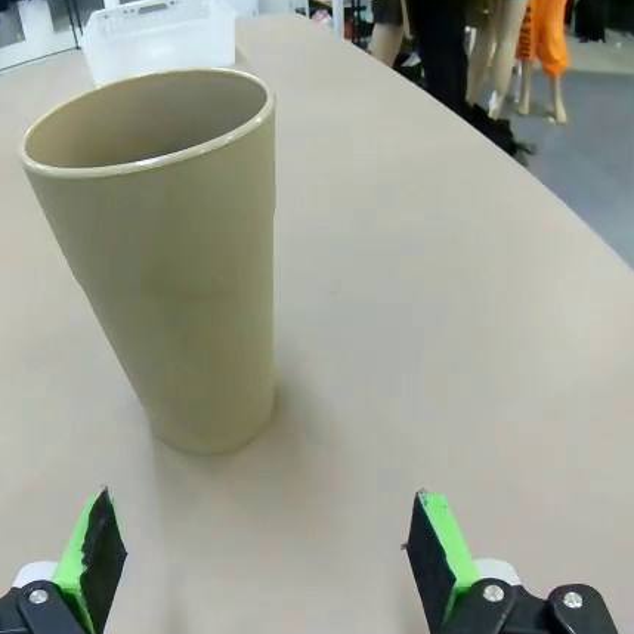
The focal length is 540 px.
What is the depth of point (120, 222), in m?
0.15
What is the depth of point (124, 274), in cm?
16.6
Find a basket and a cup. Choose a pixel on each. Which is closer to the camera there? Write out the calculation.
Basket: pixel (158, 33), depth ≈ 58.4 cm
Cup: pixel (173, 254), depth ≈ 16.1 cm
Compare the depths: 16.1 < 58.4
Closer to the camera: cup
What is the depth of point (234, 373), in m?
0.22
